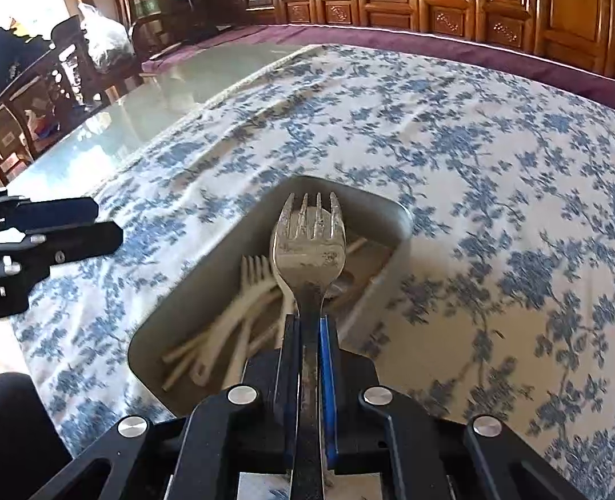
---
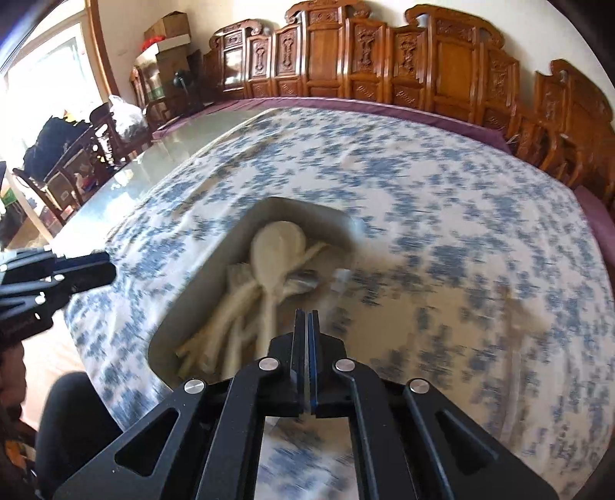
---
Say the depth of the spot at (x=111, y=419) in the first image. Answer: 9.0 in.
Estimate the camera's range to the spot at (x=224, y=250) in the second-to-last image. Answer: 10.5 in.
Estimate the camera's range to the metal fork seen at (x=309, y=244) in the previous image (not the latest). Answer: 5.2 in.
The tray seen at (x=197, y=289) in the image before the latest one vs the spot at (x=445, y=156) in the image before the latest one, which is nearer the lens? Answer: The tray seen at (x=197, y=289) in the image before the latest one.
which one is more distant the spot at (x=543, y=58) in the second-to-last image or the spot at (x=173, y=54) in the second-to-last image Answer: The spot at (x=173, y=54) in the second-to-last image.
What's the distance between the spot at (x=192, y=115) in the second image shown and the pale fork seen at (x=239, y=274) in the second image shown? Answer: 62.5 in.
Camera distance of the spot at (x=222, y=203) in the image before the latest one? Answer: 14.9 in.
